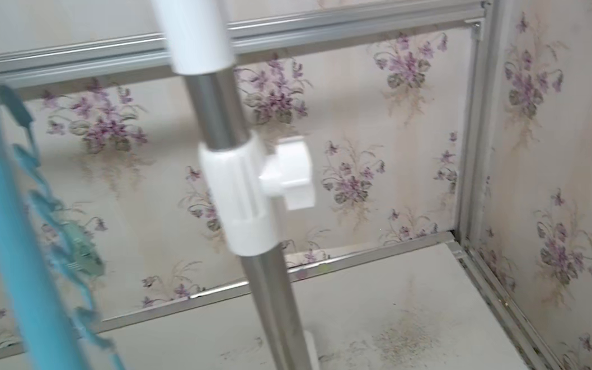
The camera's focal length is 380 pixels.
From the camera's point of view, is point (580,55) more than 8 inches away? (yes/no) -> Yes
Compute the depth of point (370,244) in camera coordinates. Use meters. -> Looks like 0.736 meters.
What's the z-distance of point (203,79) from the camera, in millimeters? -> Roughly 167 millimeters from the viewpoint.
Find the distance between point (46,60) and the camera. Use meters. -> Close to 0.487 meters.
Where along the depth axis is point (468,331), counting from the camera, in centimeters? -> Somewhere near 52.4 centimeters.
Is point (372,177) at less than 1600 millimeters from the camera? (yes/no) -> Yes
